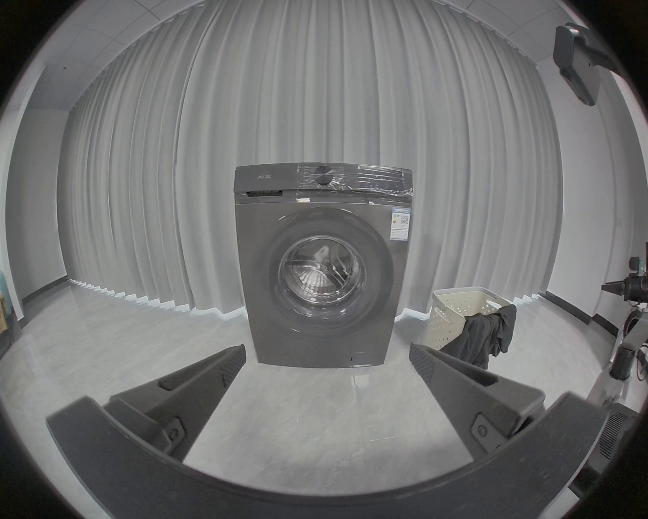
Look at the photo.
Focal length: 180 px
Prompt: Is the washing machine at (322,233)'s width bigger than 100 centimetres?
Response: No

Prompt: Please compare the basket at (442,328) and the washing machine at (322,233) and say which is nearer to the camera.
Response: Going with the washing machine.

